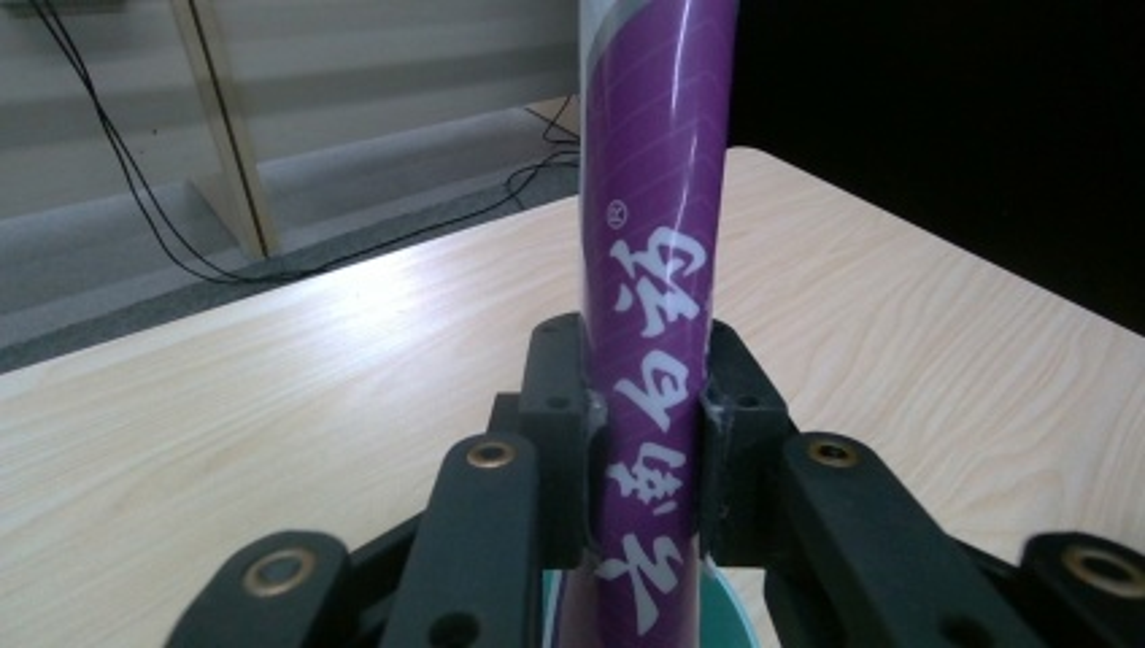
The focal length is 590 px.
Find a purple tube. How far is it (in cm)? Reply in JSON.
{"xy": [654, 41], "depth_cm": 7.4}
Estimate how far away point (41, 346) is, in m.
1.100
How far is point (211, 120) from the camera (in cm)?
114.4
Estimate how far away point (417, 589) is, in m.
0.052
